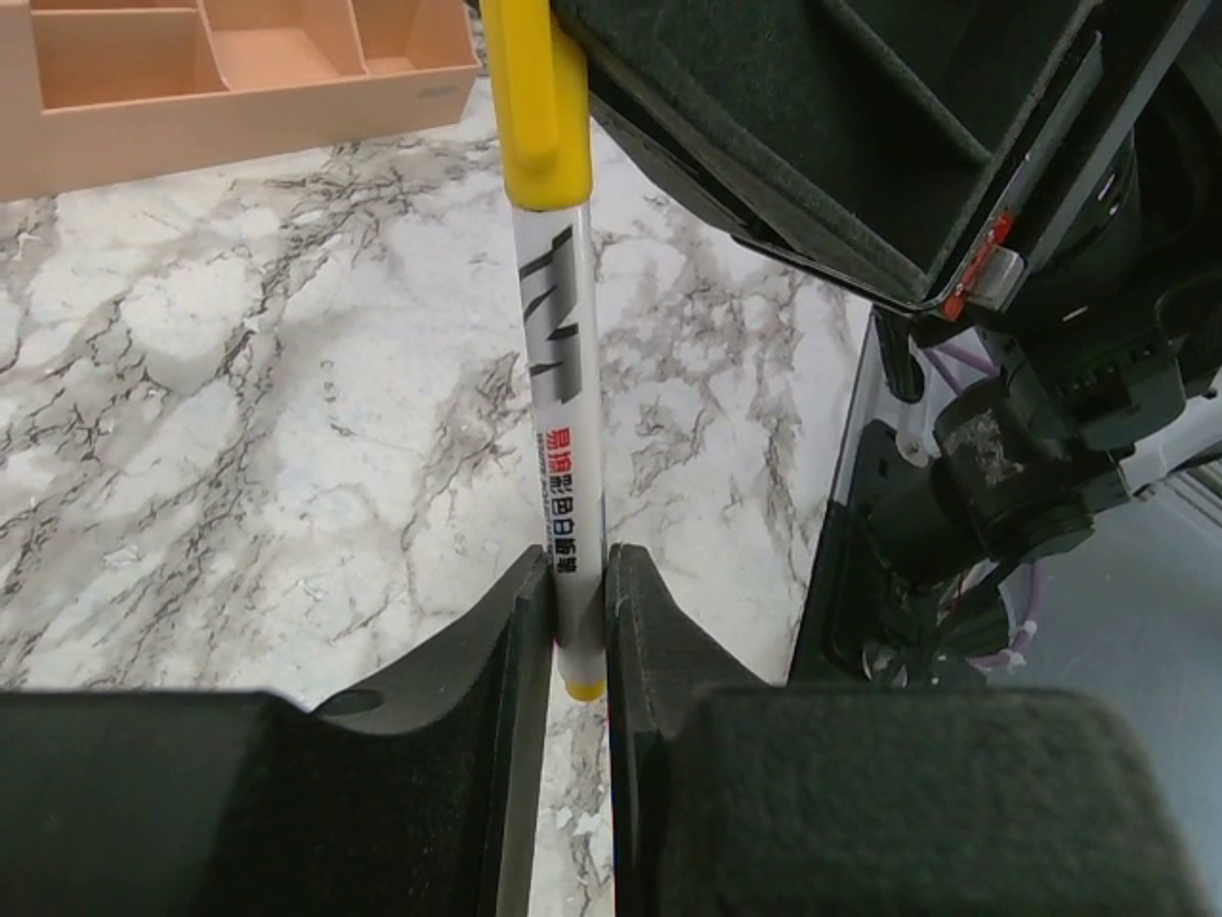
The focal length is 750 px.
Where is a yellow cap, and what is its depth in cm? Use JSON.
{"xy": [541, 90], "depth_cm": 8.4}
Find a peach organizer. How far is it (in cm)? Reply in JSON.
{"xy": [121, 90], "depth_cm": 34.0}
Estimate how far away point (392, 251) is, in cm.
40.1
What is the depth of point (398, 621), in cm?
30.2
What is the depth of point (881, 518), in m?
0.441
